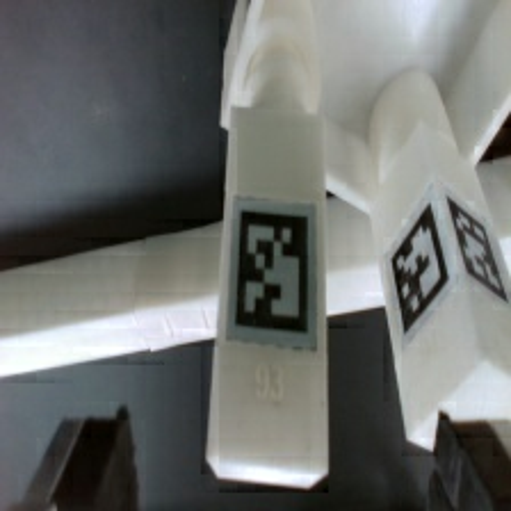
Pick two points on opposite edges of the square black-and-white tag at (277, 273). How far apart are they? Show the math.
Actual size ≈ 2.4 cm
Edges: (229, 271), (313, 275)
Apparent size = √((313 - 229)² + (275 - 271)²) = 84 px
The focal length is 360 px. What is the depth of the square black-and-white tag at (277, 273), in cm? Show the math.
Depth = focal length × actual size / apparent size = 360 × 2.4 / 84 = 10.3 cm
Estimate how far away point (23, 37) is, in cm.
15.7
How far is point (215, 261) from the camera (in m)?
0.193
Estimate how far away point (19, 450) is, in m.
0.317
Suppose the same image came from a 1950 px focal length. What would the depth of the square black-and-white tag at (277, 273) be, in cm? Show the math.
Depth = focal length × actual size / apparent size = 1950 × 2.4 / 84 = 55.7 cm
